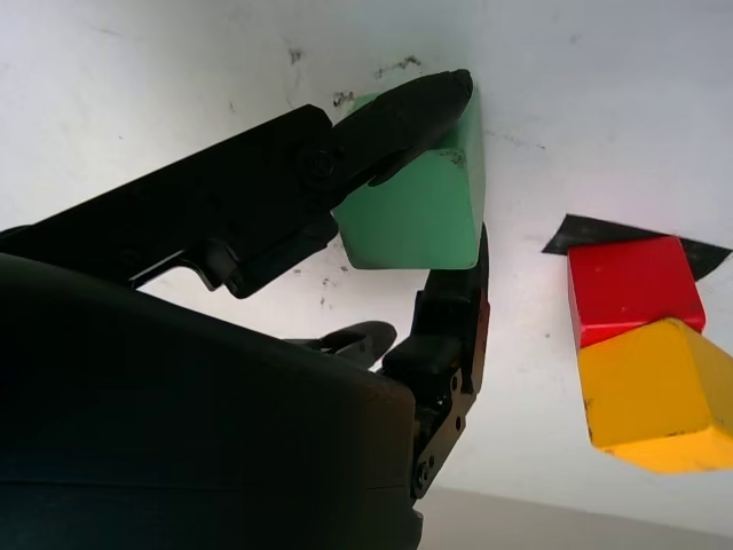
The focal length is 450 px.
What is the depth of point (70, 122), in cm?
20.5
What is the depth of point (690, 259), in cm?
22.7
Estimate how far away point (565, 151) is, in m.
0.18
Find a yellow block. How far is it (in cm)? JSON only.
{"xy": [657, 383], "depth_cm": 17.8}
